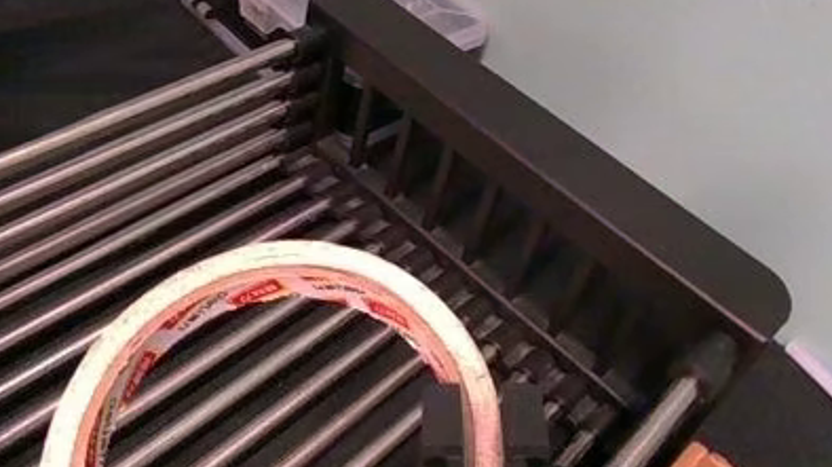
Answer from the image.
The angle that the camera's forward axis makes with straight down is 44 degrees.
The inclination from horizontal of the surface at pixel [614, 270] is 80 degrees.
